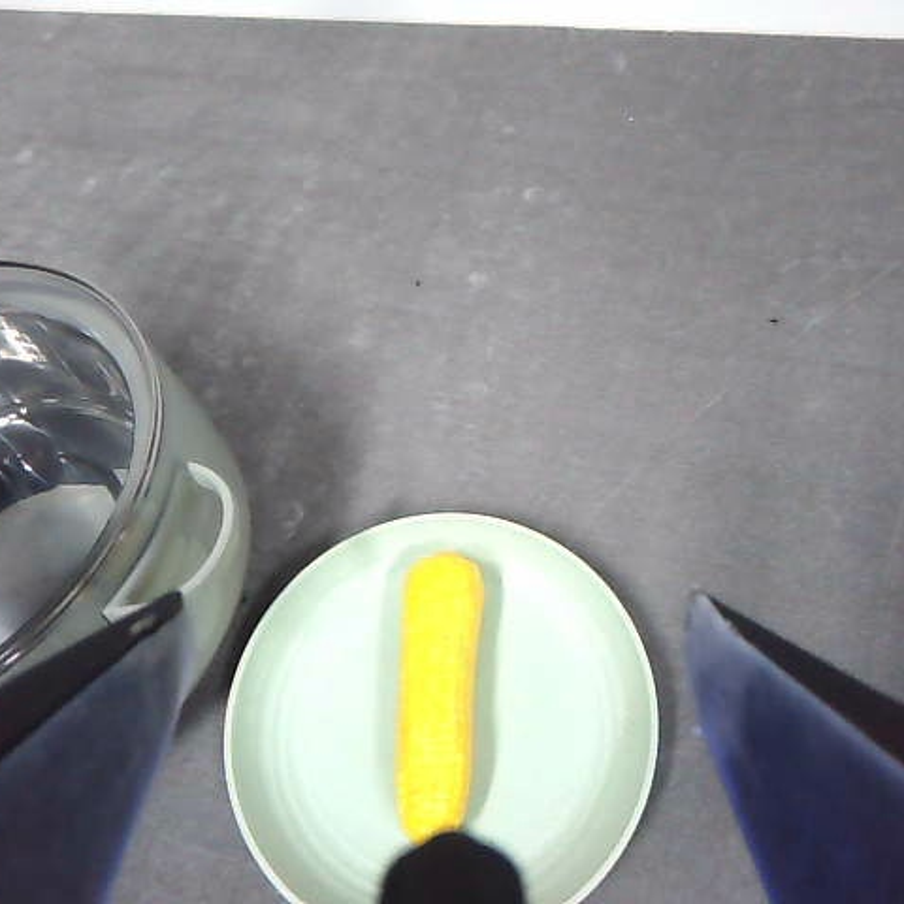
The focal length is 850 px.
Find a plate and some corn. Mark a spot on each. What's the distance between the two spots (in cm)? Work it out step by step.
Plate: at (567, 705), depth ≈ 40.5 cm
Corn: at (443, 594), depth ≈ 40.4 cm
Offset in the image plane ≈ 7.9 cm
Depth offset = 40.5 - 40.4 = 0.1 cm
Straight-line distance = √(offset in the image plane² + depth offset²) = √(7.9² + 0.1²) = 7.9 cm
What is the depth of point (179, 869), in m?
0.396
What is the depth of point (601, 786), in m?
0.381
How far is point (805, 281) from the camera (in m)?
0.525
